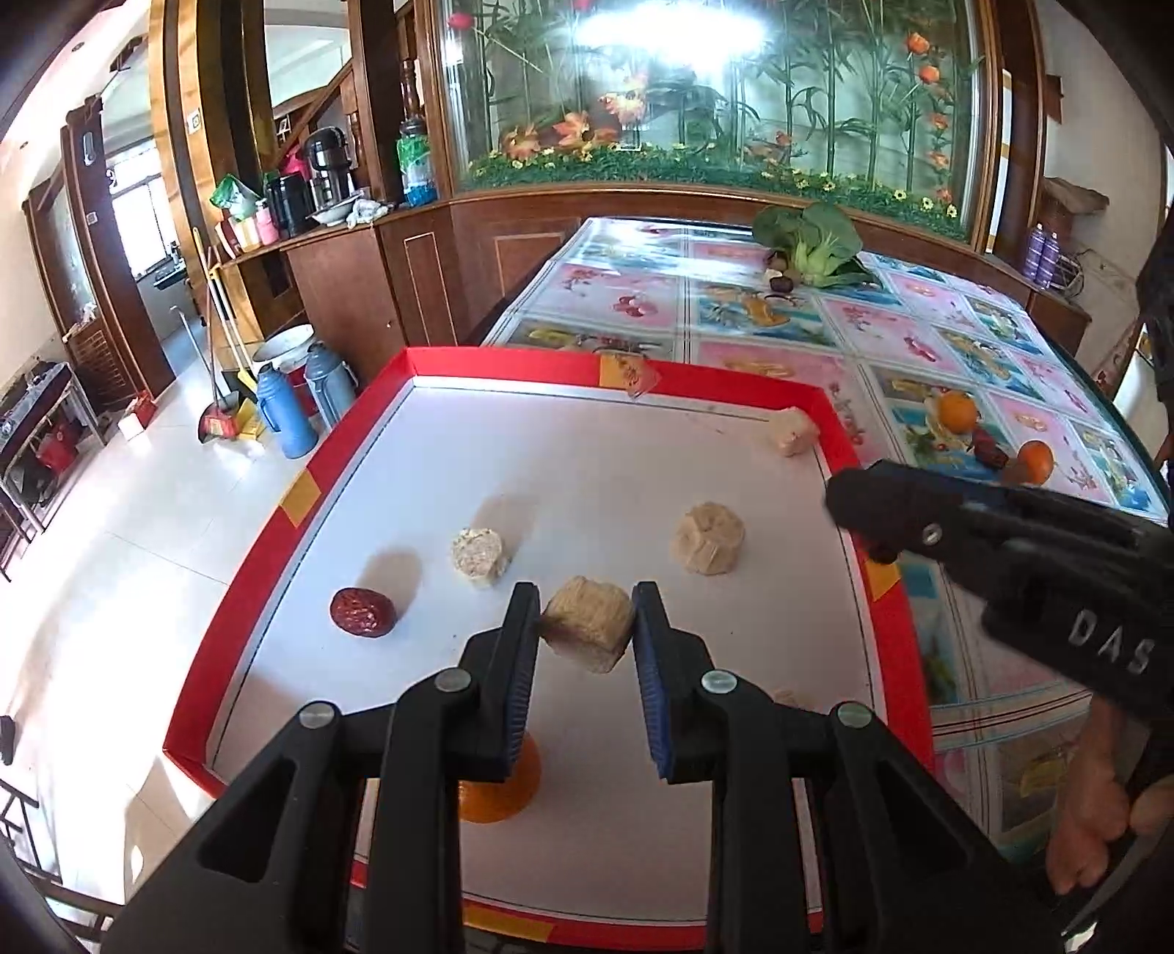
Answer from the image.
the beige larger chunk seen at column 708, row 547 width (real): 1.1 in.
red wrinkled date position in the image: column 362, row 612
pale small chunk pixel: column 480, row 555
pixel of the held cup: No held cup in this image.
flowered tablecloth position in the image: column 734, row 308
